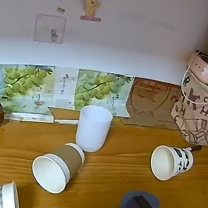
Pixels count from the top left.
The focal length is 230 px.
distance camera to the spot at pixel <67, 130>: 0.545 m
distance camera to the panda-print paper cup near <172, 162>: 0.460 m
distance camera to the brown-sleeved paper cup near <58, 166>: 0.366 m
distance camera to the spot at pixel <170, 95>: 0.707 m
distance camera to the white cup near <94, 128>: 0.464 m
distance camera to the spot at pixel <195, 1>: 0.557 m
